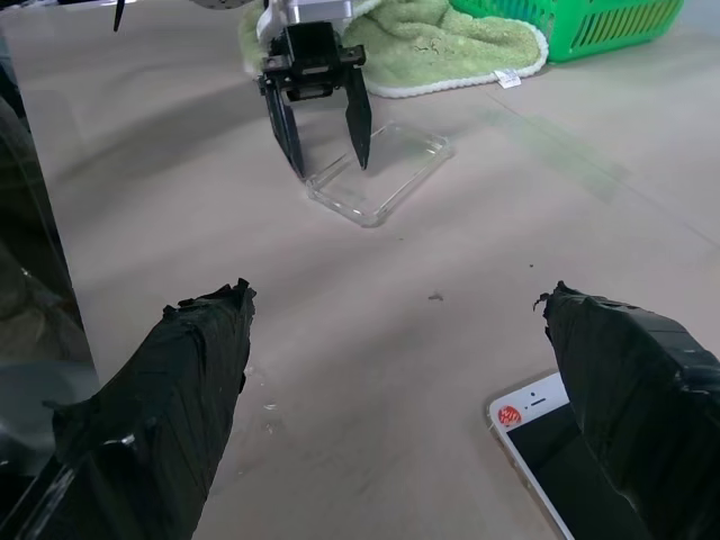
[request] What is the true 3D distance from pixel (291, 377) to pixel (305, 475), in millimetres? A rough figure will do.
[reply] Just about 49 millimetres.
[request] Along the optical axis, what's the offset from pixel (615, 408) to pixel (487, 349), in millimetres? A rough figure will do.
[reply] The gap is 165 millimetres.
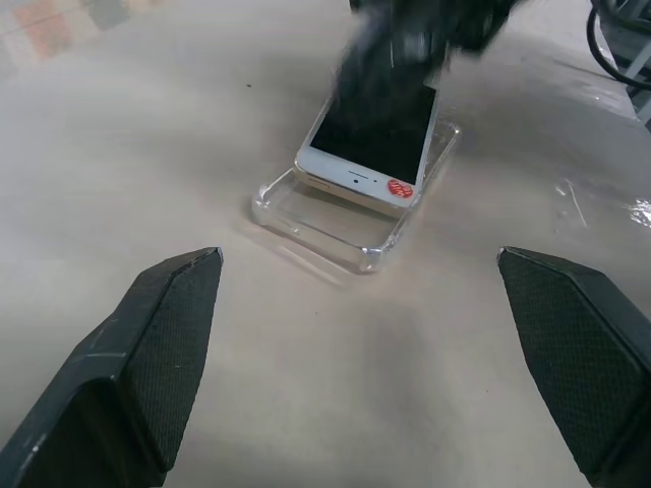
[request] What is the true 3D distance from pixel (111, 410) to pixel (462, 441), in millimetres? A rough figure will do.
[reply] Just about 93 millimetres.
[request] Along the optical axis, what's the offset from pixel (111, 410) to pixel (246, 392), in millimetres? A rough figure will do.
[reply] The gap is 56 millimetres.
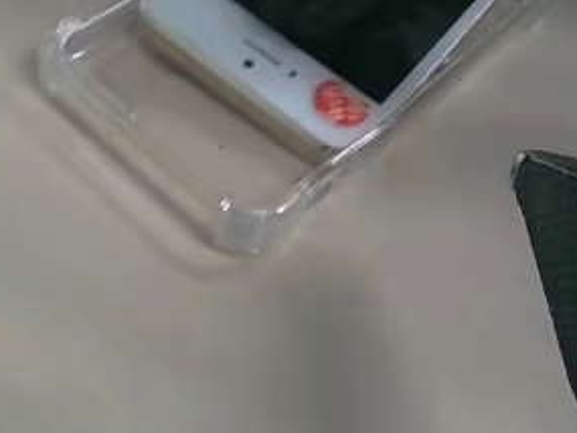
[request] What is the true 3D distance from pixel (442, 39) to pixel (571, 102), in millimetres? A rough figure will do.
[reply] Just about 35 millimetres.
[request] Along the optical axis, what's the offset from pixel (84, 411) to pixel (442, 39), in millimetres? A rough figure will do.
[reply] The gap is 58 millimetres.
